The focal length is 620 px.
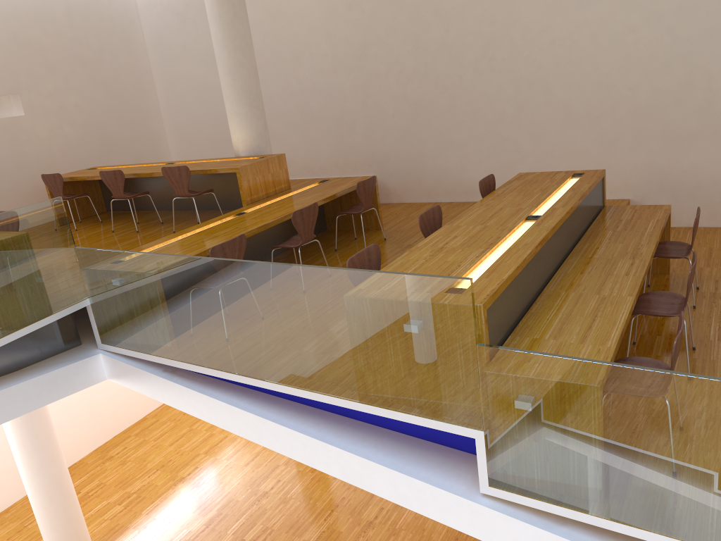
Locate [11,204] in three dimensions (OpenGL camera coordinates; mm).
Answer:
(-4383, 827, -7844)

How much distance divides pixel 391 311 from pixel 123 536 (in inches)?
225

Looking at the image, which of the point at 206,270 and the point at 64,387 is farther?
the point at 64,387

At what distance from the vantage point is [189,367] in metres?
4.21

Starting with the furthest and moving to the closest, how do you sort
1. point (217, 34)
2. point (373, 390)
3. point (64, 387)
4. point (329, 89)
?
point (329, 89), point (217, 34), point (64, 387), point (373, 390)

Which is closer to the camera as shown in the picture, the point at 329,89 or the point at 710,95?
the point at 710,95

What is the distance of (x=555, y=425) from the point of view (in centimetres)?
275

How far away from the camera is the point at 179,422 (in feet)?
31.0

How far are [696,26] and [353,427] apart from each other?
5128 millimetres

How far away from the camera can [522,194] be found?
4949 millimetres

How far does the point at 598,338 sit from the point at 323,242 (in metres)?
4.06

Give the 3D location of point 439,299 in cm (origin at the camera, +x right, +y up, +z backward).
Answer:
(36, -13, -288)

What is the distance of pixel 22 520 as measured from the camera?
7655mm

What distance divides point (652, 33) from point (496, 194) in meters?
2.70

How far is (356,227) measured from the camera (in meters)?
7.11

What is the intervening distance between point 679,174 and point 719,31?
1.38 m

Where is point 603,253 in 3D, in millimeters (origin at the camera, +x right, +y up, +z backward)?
(1671, 114, -4290)

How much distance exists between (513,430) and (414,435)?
0.85 meters

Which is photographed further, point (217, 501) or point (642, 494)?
point (217, 501)

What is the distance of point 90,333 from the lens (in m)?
5.12

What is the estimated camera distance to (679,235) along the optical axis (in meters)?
6.35

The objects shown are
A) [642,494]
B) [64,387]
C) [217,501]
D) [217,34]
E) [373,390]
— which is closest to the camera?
[642,494]

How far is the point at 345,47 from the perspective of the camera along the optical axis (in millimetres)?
7864
